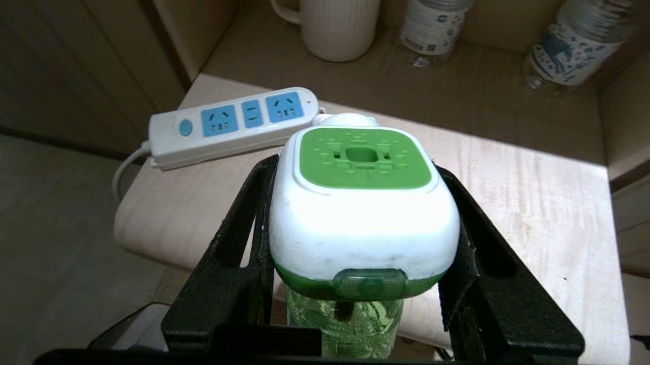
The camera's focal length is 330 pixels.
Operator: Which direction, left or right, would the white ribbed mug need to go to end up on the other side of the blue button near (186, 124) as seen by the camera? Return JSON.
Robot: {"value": "left"}
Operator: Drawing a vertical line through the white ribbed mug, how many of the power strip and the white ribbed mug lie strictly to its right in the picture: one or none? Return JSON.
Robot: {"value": "none"}
